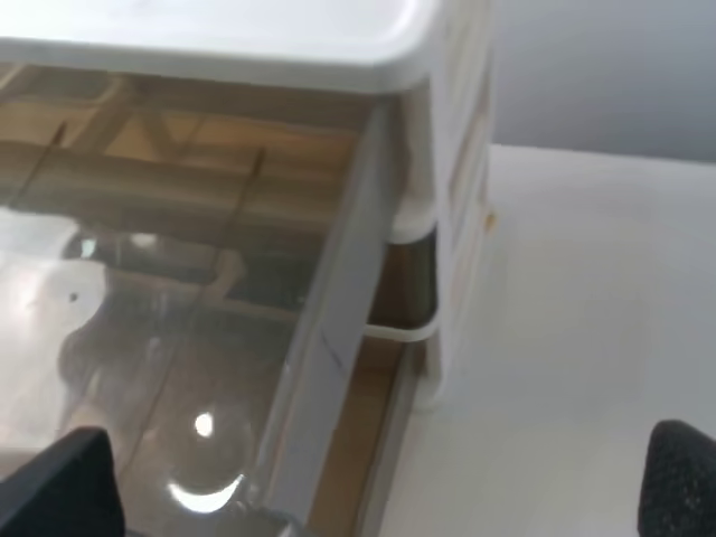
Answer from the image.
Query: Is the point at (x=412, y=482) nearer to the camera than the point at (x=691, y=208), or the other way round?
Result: Should be the point at (x=412, y=482).
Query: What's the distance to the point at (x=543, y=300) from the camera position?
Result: Close to 20 inches.
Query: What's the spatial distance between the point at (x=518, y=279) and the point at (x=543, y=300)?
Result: Best guess: 1 inch.
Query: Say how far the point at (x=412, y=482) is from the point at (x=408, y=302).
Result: That's roughly 5 inches.
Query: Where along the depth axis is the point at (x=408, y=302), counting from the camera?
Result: Estimated at 15 inches.
